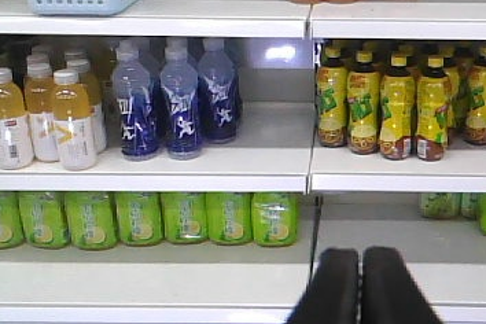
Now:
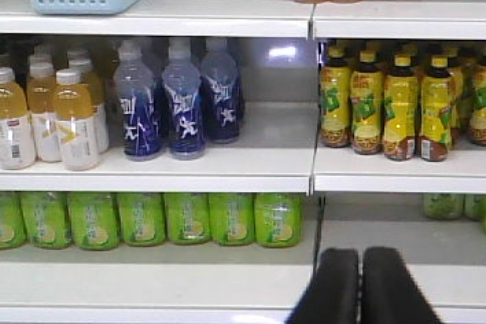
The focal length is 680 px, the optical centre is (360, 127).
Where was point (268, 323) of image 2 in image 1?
[265, 321]
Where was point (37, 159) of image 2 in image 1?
[35, 159]
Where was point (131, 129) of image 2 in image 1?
[128, 129]
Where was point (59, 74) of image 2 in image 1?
[57, 75]
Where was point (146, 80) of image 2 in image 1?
[143, 80]
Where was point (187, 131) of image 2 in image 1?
[184, 130]
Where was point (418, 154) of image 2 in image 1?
[414, 153]
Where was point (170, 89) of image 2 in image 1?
[168, 90]
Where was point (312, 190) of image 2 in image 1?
[309, 189]
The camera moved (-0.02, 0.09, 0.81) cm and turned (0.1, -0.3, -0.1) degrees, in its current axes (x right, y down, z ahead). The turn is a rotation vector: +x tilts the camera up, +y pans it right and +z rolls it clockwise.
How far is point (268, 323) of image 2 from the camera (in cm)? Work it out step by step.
In image 1: (265, 321)
Lens distortion: small
With the camera's turn undone = (265, 321) rotated by (-0.1, 0.3, 0.1) degrees = (268, 322)
Disparity in y = 322 − 323 = -1 px, too small to triangulate
Depth ≈ 132.5 cm
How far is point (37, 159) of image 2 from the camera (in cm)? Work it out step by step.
In image 1: (35, 159)
Lens distortion: small
With the camera's turn undone = (35, 159) rotated by (-0.1, 0.3, 0.1) degrees = (39, 160)
Disparity in x = 39 − 37 = 2 px, too small to triangulate
Depth ≈ 130.0 cm
